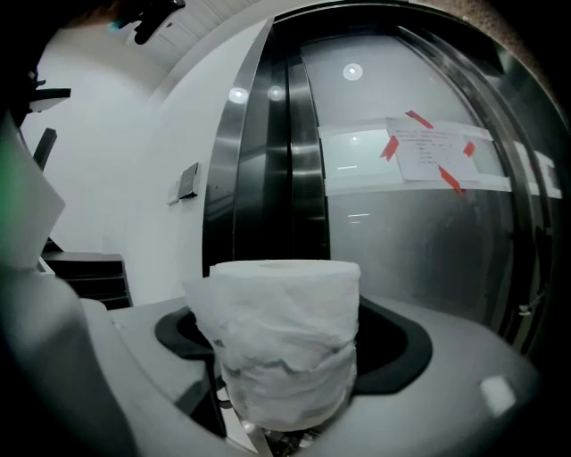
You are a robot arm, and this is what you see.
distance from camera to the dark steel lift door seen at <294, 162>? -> Approximately 15.4 in.
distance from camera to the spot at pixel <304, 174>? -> Approximately 14.9 in.
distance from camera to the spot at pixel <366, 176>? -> Approximately 12.7 in.
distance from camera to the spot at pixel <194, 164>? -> Approximately 12.2 in.
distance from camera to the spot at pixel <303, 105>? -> Approximately 15.8 in.
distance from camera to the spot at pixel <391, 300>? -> Approximately 10.6 in.
